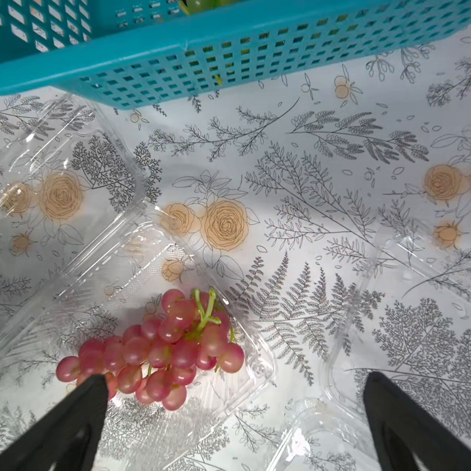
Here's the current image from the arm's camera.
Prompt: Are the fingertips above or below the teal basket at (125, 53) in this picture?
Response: below

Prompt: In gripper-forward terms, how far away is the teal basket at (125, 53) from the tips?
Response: 3.3 in

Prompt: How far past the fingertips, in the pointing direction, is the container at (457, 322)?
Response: 3.8 in

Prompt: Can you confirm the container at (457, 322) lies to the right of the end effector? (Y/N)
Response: Y

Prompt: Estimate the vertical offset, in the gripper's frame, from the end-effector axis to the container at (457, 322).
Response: down by 2.4 in

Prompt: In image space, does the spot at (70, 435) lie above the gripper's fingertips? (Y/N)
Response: N

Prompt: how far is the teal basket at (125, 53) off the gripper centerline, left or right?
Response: left by 2.0 in

